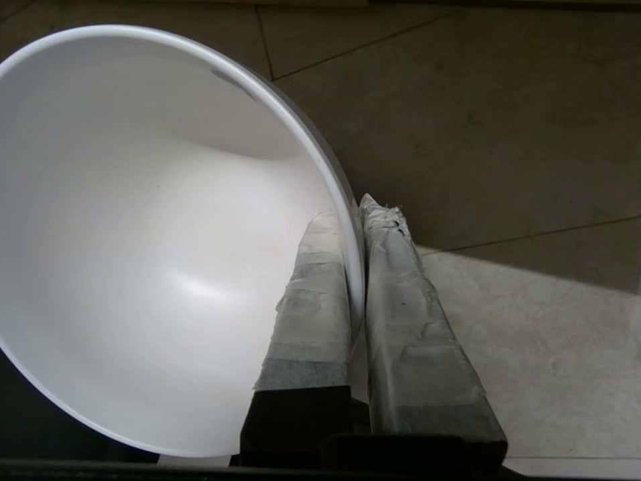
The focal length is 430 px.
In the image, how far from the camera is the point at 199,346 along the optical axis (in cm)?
15.3

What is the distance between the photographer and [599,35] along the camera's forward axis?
557 mm

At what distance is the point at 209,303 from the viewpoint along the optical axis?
0.528ft

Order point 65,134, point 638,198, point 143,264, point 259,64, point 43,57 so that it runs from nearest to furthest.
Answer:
point 43,57 < point 65,134 < point 143,264 < point 638,198 < point 259,64

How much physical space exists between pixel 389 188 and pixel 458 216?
113mm

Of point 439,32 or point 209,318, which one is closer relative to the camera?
point 209,318

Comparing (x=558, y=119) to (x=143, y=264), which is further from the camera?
(x=558, y=119)

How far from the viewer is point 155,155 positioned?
0.15m

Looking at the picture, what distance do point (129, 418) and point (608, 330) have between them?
2.161ft

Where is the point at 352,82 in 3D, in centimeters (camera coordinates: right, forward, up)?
(4.9, 68.2, 25.0)

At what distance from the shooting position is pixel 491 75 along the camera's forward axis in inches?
24.00

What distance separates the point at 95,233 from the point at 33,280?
0.94 inches

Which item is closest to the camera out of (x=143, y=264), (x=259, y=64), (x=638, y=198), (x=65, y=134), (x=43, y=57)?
(x=43, y=57)

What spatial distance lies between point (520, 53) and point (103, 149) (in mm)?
614

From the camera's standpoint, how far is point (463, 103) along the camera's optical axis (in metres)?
0.63

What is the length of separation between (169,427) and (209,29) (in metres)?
0.78

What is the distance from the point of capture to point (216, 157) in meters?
0.15

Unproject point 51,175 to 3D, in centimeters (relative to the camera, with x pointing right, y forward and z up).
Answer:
(-8.4, 13.3, 2.0)

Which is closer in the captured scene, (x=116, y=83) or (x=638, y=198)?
(x=116, y=83)

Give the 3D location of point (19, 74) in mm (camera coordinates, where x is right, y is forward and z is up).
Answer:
(-73, 103, 40)

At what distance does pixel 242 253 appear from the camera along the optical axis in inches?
6.27

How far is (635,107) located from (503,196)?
0.19 meters

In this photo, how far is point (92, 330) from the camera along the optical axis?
0.14 metres
